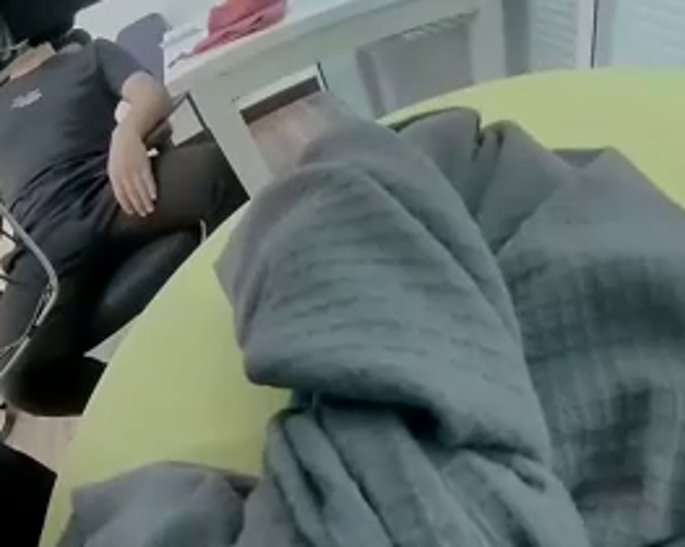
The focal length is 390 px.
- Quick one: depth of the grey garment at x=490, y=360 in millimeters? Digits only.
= 73
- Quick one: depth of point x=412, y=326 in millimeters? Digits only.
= 77
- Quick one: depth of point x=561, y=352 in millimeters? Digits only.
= 83
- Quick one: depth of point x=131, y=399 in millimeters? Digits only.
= 220
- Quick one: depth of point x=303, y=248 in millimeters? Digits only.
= 91
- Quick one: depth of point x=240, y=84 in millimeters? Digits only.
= 587
